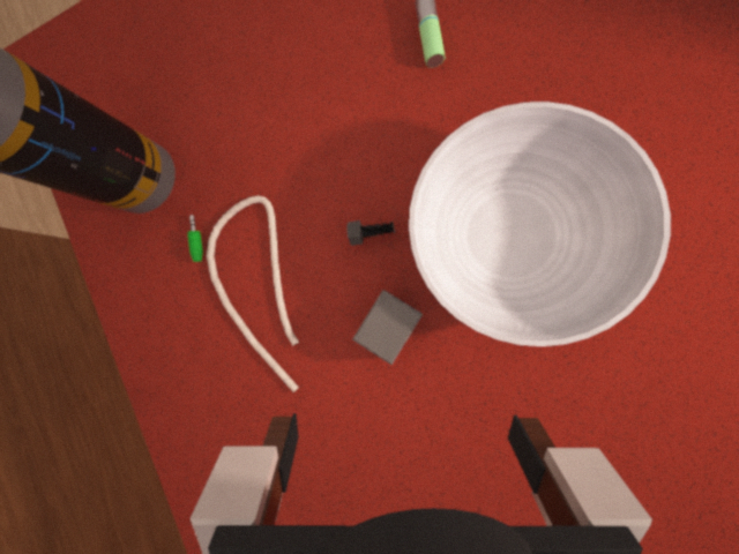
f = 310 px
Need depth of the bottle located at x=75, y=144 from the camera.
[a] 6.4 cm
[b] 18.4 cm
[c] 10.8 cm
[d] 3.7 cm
[b] 18.4 cm
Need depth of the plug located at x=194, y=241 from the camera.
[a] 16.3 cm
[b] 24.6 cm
[b] 24.6 cm
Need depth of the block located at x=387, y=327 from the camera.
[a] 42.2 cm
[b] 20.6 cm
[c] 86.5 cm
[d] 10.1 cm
[b] 20.6 cm
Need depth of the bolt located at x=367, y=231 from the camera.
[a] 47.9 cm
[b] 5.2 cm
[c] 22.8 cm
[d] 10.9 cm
[c] 22.8 cm
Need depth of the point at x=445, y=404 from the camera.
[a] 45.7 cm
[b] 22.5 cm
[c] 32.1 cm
[b] 22.5 cm
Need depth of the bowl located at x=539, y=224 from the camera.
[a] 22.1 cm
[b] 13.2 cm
[a] 22.1 cm
